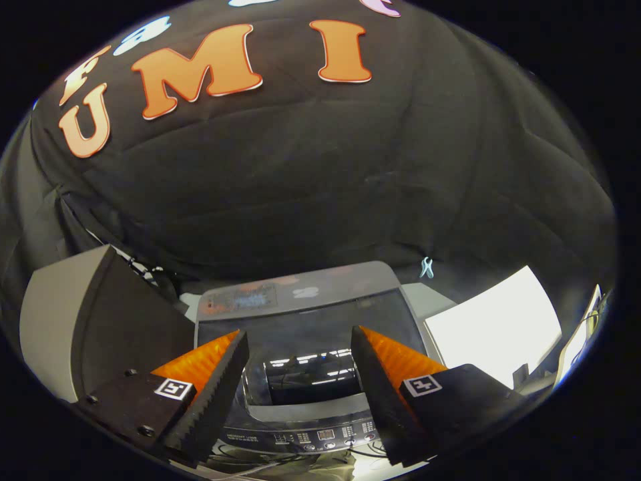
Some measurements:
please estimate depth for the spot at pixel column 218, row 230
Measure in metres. The spot at pixel column 218, row 230 is at a depth of 0.750 metres.
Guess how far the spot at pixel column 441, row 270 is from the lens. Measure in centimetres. Measured from the camera, the spot at pixel column 441, row 270 is 108.9 centimetres away.
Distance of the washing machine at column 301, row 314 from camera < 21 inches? yes
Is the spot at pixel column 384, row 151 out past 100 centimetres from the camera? no
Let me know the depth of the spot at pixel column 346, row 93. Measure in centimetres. The distance between the lens and the spot at pixel column 346, row 93 is 49.0 centimetres.
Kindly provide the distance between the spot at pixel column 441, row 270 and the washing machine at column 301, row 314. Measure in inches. Taking depth into account, the spot at pixel column 441, row 270 and the washing machine at column 301, row 314 are 41.3 inches apart.
